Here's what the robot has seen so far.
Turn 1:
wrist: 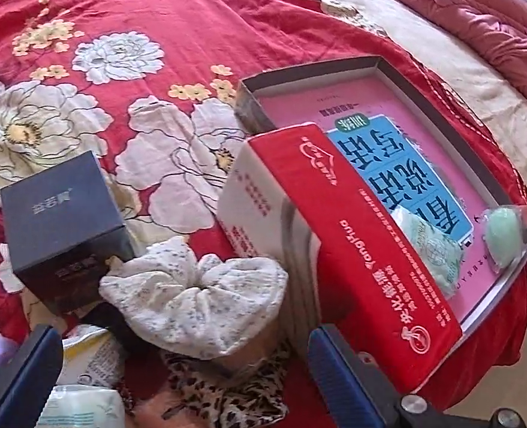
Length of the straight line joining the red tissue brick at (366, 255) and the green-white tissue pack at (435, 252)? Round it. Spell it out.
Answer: five inches
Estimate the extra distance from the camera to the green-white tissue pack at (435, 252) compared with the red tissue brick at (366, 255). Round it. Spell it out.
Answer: three inches
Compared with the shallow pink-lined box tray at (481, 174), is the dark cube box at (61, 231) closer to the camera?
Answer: yes
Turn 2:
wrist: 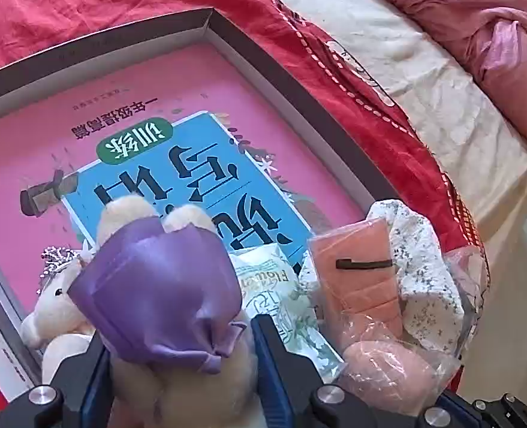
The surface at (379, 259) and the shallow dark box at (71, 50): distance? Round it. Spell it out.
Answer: eight inches
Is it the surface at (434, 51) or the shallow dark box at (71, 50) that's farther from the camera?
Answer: the surface at (434, 51)
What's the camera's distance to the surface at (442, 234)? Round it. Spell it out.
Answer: eleven inches
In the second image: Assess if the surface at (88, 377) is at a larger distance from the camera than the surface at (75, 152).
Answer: no
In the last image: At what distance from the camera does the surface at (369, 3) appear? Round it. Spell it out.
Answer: nineteen inches
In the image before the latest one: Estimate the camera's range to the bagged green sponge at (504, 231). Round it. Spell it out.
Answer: thirteen inches
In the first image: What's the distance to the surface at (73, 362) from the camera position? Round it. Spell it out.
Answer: seven inches
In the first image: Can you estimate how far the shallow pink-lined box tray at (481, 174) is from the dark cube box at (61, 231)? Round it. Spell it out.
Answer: seventeen inches
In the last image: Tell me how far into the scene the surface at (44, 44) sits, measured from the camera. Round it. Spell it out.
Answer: eight inches
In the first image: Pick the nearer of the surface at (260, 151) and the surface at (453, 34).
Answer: the surface at (260, 151)
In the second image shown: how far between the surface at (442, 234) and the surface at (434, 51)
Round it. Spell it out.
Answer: fourteen inches
